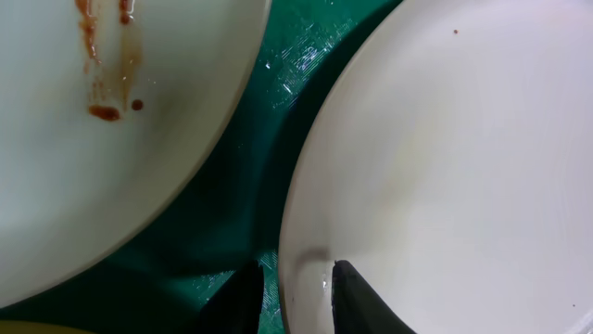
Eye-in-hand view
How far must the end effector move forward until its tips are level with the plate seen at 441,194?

1.2 in

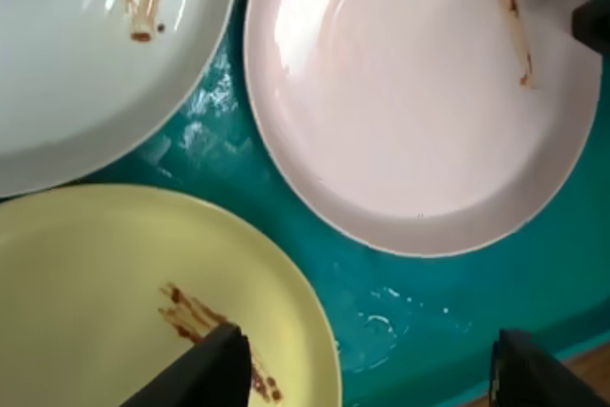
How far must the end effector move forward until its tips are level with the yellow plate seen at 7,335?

3.2 in

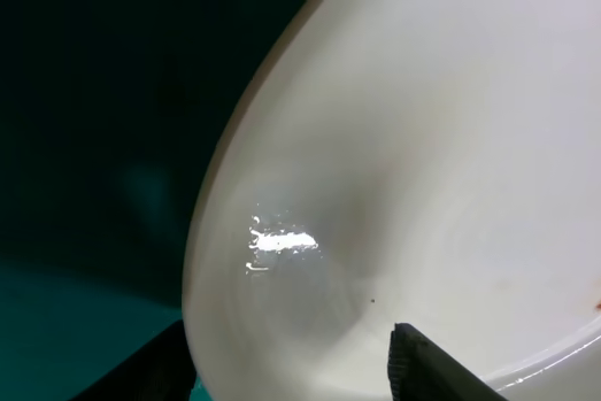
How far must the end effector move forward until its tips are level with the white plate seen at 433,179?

0.8 in

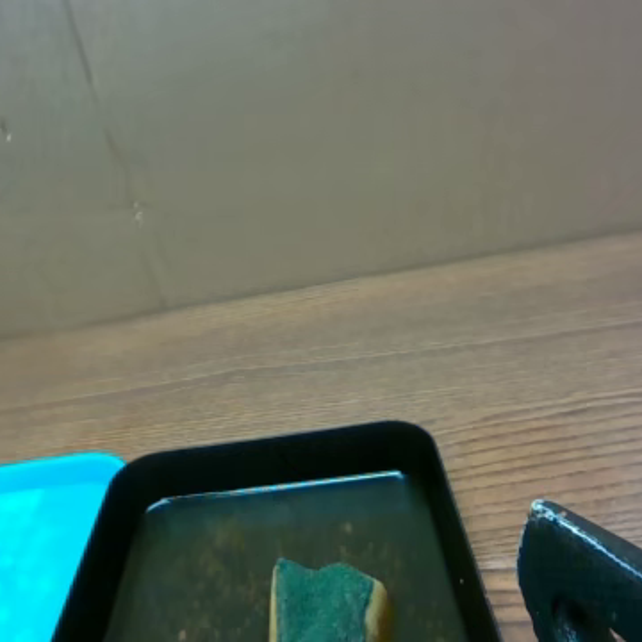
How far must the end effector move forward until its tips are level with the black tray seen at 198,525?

7.5 in

